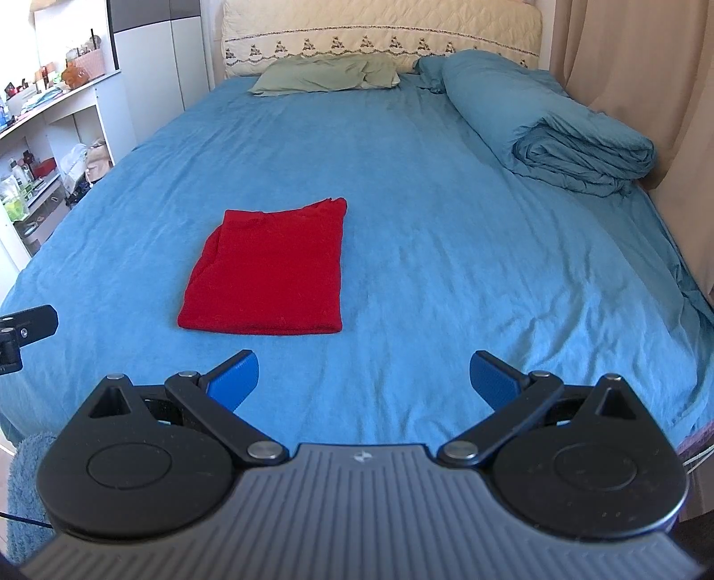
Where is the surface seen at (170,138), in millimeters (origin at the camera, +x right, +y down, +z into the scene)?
(-658, -501, 923)

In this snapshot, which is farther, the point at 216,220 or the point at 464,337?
the point at 216,220

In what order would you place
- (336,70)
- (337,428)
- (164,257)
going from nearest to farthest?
(337,428) < (164,257) < (336,70)

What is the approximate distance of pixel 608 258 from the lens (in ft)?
1.557

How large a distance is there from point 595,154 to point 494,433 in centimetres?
83.0

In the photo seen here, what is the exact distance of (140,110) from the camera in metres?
1.049

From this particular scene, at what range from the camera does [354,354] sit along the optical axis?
1.204 feet

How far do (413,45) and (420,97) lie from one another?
52.4 cm

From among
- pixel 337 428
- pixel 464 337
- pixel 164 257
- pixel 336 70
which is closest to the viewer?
pixel 337 428

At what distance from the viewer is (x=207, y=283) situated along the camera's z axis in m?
0.443

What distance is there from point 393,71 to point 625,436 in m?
1.492

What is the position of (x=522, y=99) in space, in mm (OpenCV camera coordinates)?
(382, -440, 636)

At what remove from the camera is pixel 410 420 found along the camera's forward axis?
308 millimetres

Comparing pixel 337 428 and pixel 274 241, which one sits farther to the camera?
pixel 274 241

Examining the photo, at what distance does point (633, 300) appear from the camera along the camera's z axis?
0.403 metres

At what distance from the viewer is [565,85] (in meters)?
0.964

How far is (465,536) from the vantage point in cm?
3.8

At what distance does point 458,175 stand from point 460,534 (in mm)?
708

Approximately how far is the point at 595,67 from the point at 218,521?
4.572ft

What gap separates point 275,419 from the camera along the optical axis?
30.9 cm

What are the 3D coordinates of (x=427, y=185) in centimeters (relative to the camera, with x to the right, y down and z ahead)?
(13.1, -19.6, 63.6)

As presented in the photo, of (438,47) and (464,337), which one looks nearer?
(464,337)

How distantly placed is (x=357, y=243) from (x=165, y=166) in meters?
0.662
